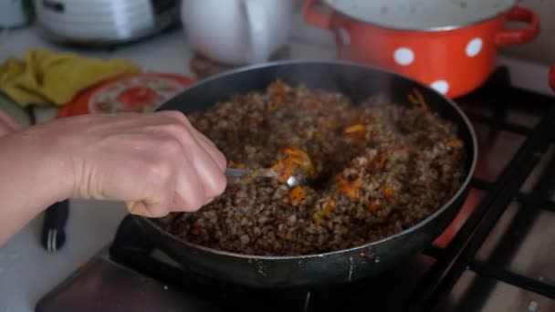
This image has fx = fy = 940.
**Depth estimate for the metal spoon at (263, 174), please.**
30.9 in from the camera.

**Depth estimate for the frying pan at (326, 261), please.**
26.9 in from the camera.

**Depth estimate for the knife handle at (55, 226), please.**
33.1 in from the camera.

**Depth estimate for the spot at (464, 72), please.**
36.3 in from the camera.

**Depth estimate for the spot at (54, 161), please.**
24.8 in from the camera.

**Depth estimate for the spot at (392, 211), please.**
30.2 in from the camera.

